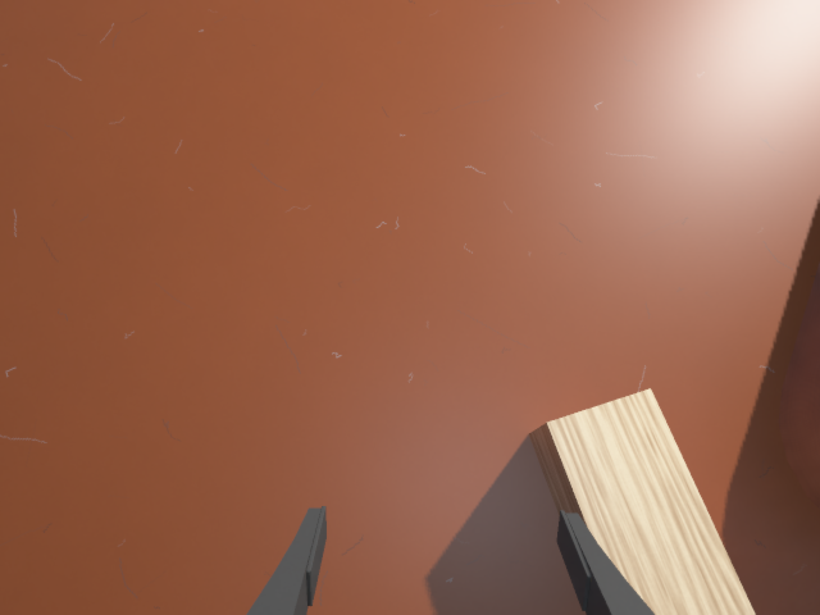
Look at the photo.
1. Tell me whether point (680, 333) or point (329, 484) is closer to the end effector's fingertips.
point (329, 484)
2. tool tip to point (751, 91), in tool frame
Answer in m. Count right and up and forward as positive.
0.14, 0.11, 0.14
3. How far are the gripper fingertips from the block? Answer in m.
0.06
